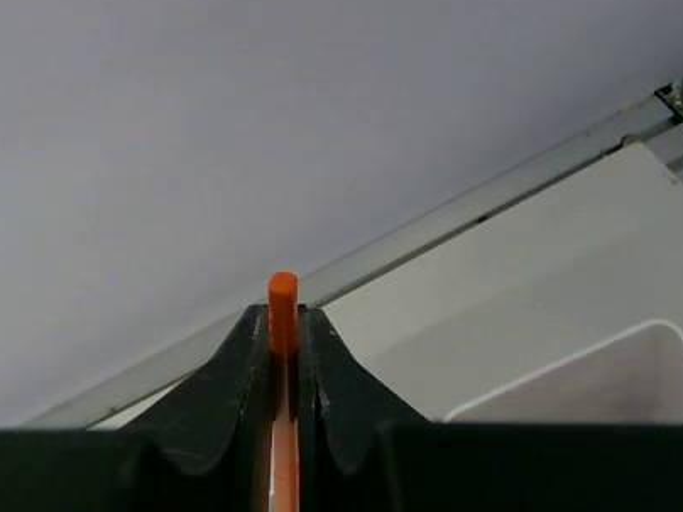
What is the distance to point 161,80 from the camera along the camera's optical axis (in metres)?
0.301

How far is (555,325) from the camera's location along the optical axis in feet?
1.323

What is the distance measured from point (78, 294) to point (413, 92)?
0.233m

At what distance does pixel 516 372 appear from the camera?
0.397 meters

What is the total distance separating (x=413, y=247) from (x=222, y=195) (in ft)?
0.480

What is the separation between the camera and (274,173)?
38.2 centimetres

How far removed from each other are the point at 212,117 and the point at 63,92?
0.245ft

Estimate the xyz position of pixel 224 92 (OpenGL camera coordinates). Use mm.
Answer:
(-58, 81, -321)

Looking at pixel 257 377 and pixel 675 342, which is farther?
pixel 675 342

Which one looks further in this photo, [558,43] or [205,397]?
[558,43]

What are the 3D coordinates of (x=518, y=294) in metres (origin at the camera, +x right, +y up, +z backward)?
(0.107, -0.023, -0.418)

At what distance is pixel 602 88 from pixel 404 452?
451 millimetres

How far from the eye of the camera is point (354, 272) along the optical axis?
1.525 ft

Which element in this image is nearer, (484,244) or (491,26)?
(491,26)

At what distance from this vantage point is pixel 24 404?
469mm

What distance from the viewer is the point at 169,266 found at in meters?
0.410

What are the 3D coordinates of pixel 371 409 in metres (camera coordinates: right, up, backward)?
(0.004, -0.020, -0.088)

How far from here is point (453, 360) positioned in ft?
1.344

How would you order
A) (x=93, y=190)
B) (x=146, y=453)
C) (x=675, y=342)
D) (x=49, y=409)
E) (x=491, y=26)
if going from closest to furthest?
(x=146, y=453), (x=675, y=342), (x=93, y=190), (x=491, y=26), (x=49, y=409)

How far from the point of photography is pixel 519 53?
0.384 m

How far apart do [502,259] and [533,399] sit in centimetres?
16.4

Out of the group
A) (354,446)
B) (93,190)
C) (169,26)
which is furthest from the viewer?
(93,190)

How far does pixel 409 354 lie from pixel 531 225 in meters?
0.114
